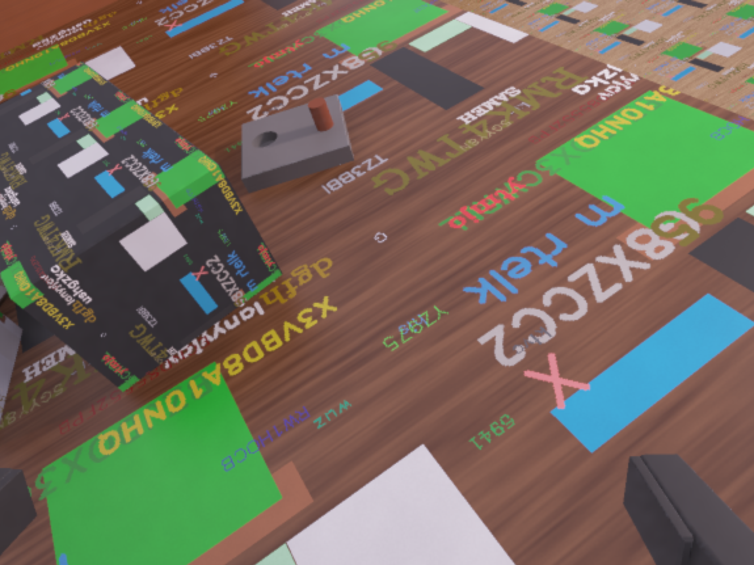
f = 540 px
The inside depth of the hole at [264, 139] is 6 mm.
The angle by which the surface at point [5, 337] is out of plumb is 0°.
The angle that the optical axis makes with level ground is 45°.
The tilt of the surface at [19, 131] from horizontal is 0°.
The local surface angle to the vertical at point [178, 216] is 0°.
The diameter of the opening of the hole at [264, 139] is 16 mm.
